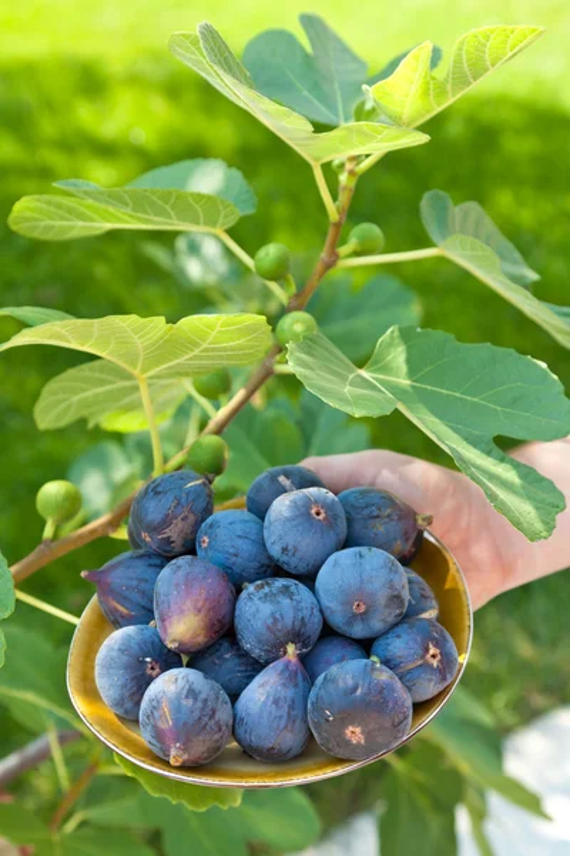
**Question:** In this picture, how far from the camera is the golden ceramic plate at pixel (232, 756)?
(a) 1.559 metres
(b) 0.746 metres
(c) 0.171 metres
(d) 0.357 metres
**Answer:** b

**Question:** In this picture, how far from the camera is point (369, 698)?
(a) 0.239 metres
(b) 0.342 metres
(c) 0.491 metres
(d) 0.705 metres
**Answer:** d

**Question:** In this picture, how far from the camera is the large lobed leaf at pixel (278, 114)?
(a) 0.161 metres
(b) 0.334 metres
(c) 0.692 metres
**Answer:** c

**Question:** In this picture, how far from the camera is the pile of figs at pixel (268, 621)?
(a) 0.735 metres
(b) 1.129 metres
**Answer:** a

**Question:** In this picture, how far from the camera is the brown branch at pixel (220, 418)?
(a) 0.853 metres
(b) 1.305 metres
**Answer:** a

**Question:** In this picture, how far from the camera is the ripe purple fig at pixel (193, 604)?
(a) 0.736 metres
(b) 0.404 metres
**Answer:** a

